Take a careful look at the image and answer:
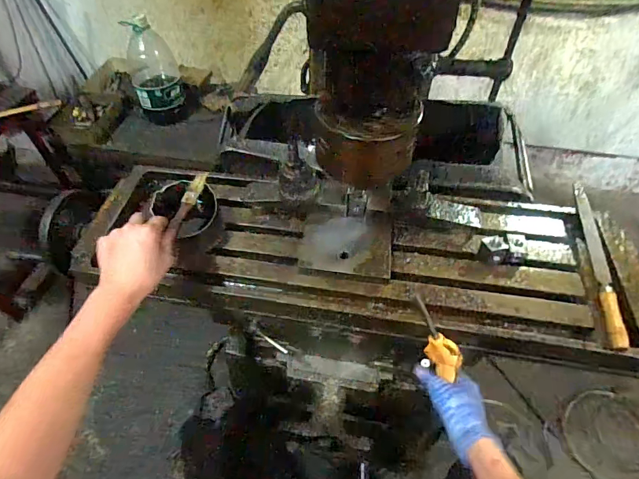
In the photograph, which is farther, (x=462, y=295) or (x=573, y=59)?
(x=573, y=59)

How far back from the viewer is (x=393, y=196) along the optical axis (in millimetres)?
593

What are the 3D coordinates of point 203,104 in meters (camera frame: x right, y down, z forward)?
(-0.473, -0.543, 1.531)

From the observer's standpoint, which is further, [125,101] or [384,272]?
[125,101]

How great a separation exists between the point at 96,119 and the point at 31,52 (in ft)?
2.195

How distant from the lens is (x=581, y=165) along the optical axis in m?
1.850

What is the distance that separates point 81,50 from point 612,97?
88.53 inches

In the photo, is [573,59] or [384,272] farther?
[573,59]

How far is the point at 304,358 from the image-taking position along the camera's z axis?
658mm

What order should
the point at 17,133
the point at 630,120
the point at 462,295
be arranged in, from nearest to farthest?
1. the point at 462,295
2. the point at 17,133
3. the point at 630,120

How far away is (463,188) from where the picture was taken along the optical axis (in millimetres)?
666

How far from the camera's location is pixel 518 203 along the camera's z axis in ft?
2.140

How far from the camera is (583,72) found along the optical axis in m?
1.543

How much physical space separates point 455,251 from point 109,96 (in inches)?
59.25

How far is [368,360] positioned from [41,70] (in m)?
2.092

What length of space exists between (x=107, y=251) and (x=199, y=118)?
1.253 metres

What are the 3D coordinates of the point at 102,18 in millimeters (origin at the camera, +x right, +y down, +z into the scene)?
(-962, -979, 1631)

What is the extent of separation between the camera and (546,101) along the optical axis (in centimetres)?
165.0

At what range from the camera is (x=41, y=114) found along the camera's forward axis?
1324 millimetres

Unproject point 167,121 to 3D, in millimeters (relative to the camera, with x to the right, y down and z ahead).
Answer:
(-601, -465, 1479)

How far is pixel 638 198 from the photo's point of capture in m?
1.864

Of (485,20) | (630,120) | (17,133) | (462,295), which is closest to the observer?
(462,295)

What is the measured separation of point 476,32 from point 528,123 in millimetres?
478
